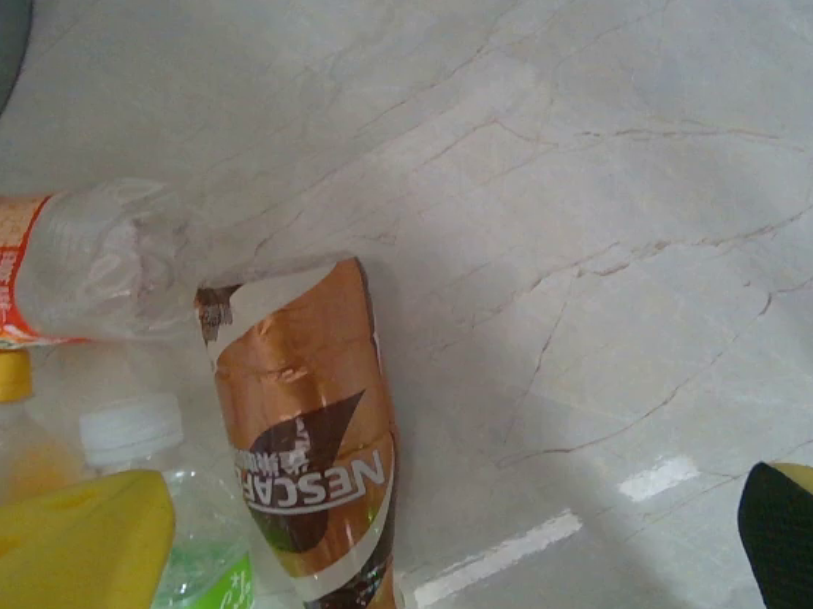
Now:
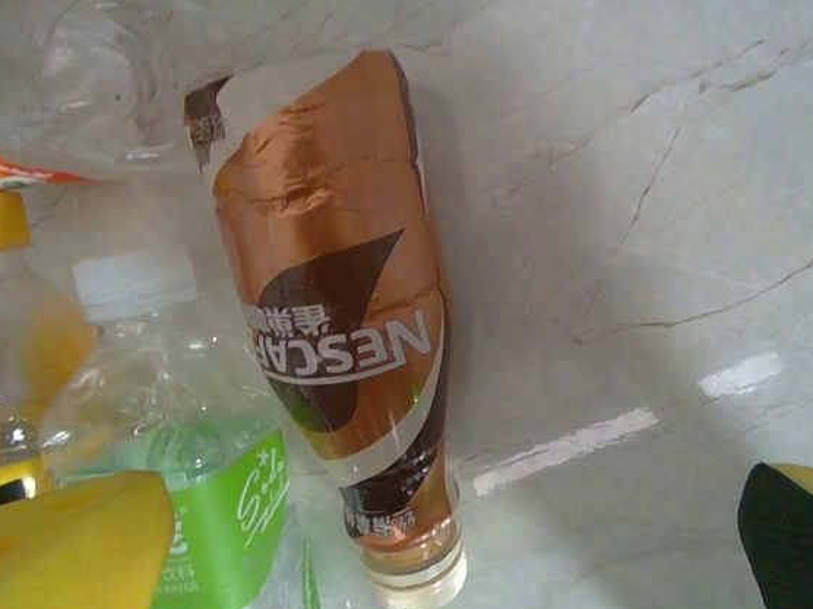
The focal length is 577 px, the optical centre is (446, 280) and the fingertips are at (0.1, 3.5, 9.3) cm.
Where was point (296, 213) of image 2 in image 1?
[285, 382]
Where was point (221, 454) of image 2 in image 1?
[204, 578]
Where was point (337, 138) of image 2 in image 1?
[317, 327]
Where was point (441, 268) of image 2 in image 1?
[391, 415]
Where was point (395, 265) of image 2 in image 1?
[359, 417]
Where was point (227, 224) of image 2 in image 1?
[226, 386]
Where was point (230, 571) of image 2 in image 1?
out of view
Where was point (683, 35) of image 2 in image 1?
[565, 237]
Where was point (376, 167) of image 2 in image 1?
[345, 345]
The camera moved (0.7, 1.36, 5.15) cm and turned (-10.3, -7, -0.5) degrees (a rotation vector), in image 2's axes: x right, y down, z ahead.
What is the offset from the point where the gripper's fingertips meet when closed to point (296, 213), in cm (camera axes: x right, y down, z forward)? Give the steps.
In image 1: (285, 382)
Lens distortion: small
Corrected for the turn = (285, 382) rotated by (10.3, 7, 0.5) degrees = (360, 275)
Disparity in x = 360 - 296 = 64 px
Pixels from centre = 360 - 446 = -86 px
Depth = (focal length × move right - pixels from centre × move ahead) / disparity = (577 × 0.7 - (-86) × 5.15) / 64 = (403.9 - (-442.9)) / 64 = 846.8 / 64 = 13.2 cm
Right of the camera = (x - centre x) × depth / focal length = (296 - 446) × 13.2 / 577 = -3.4 cm
Down from the camera = (y - centre y) × depth / focal length = (213 - 280) × 13.2 / 577 = -1.5 cm
From the fingertips = (right, down, depth) - fingertips = (-3.4, -1.5, 13.2) - (0.1, 3.5, 9.3) = (-3.5, -5.0, 3.9) cm
Between the fingers? no
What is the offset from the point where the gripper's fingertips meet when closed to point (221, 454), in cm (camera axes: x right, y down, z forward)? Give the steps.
In image 1: (204, 578)
Lens distortion: small
Corrected for the turn = (204, 578) rotated by (10.3, 7, 0.5) degrees = (295, 446)
Disparity in x = 295 - 221 = 74 px
Pixels from centre = 295 - 446 = -151 px
Depth = (focal length × move right - pixels from centre × move ahead) / disparity = (577 × 0.7 - (-151) × 5.15) / 74 = (403.9 - (-777.65)) / 74 = 1181.55 / 74 = 16.0 cm
Right of the camera = (x - centre x) × depth / focal length = (221 - 446) × 16.0 / 577 = -6.2 cm
Down from the camera = (y - centre y) × depth / focal length = (454 - 280) × 16.0 / 577 = 4.8 cm
From the fingertips = (right, down, depth) - fingertips = (-6.2, 4.8, 16.0) - (0.1, 3.5, 9.3) = (-6.3, 1.3, 6.7) cm
Between the fingers? no
